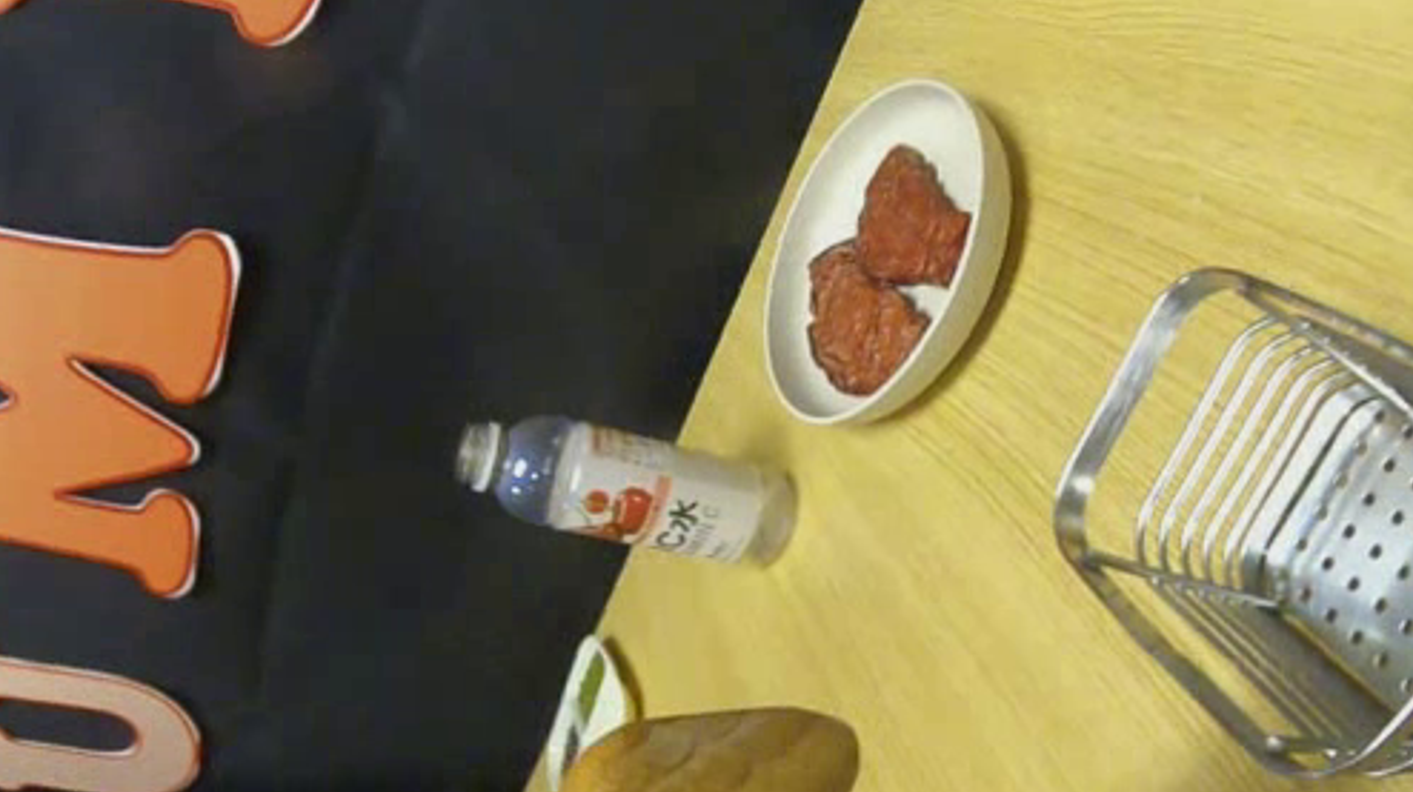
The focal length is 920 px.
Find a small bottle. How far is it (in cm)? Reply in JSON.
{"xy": [570, 476], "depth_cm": 48.2}
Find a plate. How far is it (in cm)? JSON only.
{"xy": [928, 118], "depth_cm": 42.2}
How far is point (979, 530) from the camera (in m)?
0.366
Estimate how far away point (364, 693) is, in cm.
88.2
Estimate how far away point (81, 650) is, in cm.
79.6
